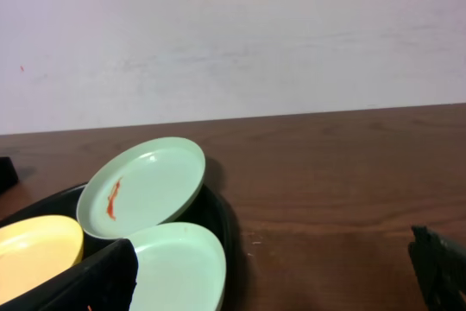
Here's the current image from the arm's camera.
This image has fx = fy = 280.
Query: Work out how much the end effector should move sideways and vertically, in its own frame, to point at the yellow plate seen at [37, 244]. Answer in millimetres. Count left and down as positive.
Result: [291, 179]
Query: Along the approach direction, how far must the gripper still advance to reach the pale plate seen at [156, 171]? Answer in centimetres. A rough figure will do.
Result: 30
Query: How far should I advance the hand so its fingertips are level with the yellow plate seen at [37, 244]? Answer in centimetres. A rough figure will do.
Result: 20
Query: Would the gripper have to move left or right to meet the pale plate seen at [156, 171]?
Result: left
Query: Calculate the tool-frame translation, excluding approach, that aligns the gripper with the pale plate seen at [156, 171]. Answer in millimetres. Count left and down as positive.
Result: [167, 128]
